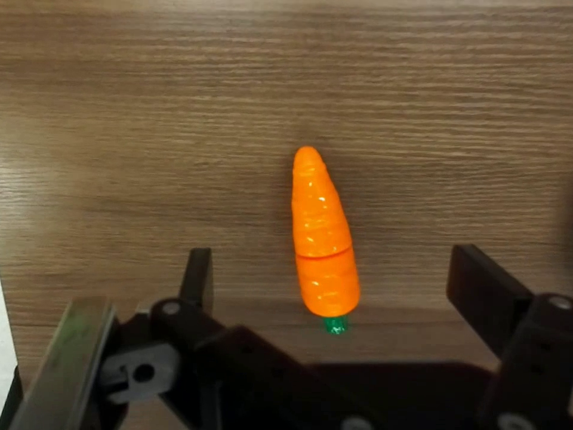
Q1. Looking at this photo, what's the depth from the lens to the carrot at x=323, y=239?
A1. 24.2 cm.

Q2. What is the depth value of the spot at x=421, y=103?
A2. 25.2 cm.

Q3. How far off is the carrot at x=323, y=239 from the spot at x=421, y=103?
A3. 9.4 cm.

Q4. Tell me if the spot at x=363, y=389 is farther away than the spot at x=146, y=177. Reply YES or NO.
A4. NO.

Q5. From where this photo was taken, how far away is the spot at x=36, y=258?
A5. 27.7 cm.

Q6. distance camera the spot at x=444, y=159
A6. 26.3 cm.

